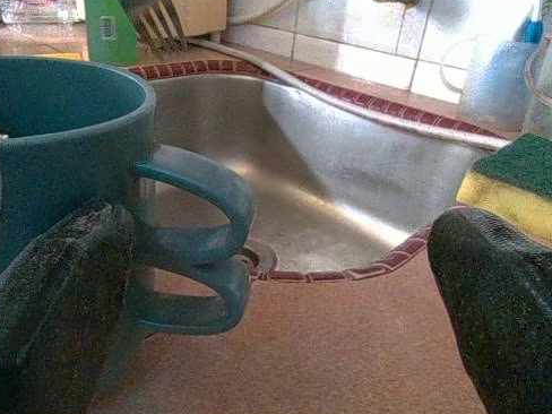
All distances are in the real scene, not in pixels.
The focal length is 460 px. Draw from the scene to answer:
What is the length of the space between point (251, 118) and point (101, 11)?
0.220m

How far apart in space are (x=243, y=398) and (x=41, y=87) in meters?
0.123

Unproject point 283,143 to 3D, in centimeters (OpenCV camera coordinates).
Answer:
(0.8, -8.1, 58.0)

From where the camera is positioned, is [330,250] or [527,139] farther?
[330,250]

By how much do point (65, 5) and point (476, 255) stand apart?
31.40 inches

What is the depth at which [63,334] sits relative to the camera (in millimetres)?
65

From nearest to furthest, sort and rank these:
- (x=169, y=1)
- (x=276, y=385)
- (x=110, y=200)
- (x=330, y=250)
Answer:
(x=110, y=200), (x=276, y=385), (x=330, y=250), (x=169, y=1)

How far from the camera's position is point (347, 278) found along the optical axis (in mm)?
212

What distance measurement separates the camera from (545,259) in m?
0.074

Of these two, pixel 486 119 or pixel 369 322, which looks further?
pixel 486 119

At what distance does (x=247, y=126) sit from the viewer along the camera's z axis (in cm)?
60.2

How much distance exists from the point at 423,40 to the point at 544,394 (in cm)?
51.0

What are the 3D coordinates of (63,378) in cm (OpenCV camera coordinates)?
(-3.1, 2.5, 6.5)

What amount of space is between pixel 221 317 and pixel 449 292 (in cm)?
5.9

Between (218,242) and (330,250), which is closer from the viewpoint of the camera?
(218,242)

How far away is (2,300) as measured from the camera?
6.0cm

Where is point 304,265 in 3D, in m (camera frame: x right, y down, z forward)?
(0.029, 0.060, 0.473)

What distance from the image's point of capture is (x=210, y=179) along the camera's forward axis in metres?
0.110

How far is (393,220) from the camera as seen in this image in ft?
1.628

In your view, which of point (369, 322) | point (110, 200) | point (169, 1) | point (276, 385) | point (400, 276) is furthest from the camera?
point (169, 1)

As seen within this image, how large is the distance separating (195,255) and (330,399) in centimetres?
7.6

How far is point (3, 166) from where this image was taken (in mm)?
81

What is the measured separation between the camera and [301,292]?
0.201 metres
